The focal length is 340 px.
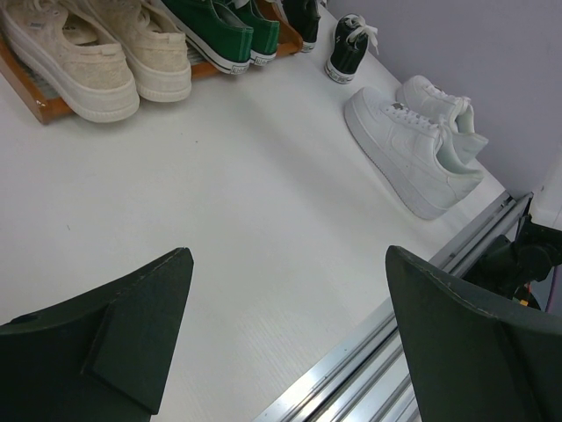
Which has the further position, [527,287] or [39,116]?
[527,287]

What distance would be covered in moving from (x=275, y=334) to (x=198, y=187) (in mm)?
210

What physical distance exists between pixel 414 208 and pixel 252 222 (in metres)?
0.285

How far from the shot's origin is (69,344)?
0.223 feet

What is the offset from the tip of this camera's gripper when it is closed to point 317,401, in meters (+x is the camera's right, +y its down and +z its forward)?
(0.033, 0.184, 0.215)

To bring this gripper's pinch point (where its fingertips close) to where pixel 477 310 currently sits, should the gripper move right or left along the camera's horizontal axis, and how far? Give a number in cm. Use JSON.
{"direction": "right", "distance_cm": 4.3}

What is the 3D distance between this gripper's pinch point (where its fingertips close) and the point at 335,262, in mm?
329

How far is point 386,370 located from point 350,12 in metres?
0.866

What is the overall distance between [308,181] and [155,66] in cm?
26.3

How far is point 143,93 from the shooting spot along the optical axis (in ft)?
1.503

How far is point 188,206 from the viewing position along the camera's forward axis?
0.433m

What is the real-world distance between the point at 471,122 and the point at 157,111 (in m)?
0.547

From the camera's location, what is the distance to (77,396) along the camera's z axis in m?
0.072

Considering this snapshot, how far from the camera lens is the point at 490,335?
0.071m

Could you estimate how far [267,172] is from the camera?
1.672ft

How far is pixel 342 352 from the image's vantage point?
1.324 feet

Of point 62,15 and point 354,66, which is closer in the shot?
point 62,15

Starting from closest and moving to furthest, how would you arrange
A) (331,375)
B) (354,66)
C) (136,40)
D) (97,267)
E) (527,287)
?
(97,267) < (331,375) < (136,40) < (527,287) < (354,66)

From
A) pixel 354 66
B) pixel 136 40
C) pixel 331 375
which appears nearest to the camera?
pixel 331 375

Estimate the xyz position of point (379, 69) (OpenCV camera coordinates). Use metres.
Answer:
(0.223, -0.334, 0.806)

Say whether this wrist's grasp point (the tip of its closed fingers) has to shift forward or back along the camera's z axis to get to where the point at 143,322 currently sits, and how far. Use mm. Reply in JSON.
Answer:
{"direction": "back", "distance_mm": 48}

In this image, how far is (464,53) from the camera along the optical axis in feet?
2.420

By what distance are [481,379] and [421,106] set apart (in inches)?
27.67

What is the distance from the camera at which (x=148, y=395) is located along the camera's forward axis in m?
0.104

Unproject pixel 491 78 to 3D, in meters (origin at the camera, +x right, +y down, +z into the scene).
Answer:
(0.436, -0.281, 0.719)

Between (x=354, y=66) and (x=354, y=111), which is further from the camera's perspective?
(x=354, y=66)

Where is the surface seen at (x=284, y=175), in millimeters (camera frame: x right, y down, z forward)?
(-2, -54, 518)
